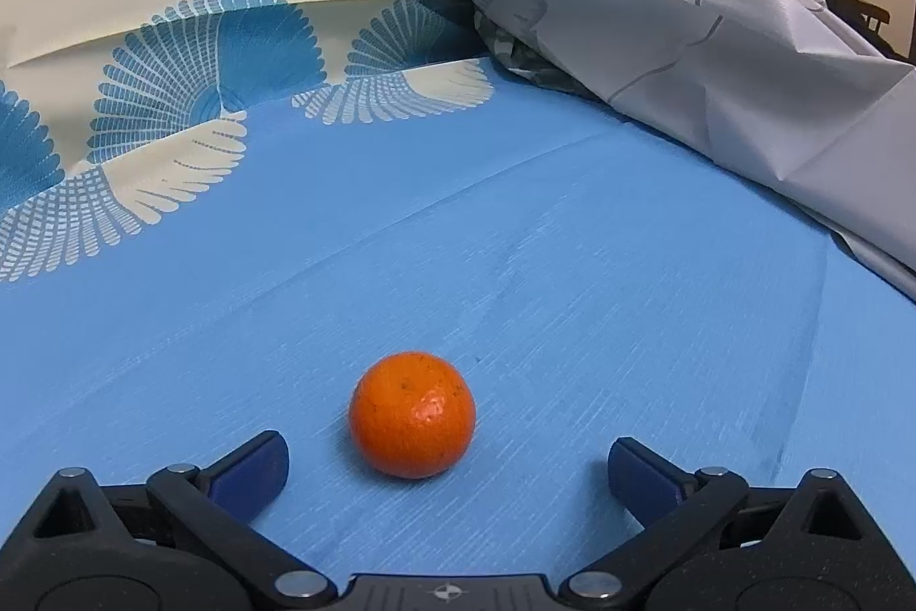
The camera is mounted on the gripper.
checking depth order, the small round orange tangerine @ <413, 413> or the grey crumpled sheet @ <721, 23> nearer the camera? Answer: small round orange tangerine
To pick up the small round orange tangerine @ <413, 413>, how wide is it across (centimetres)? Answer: 3.6
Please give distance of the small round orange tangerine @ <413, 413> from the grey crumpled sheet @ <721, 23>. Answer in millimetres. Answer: 412
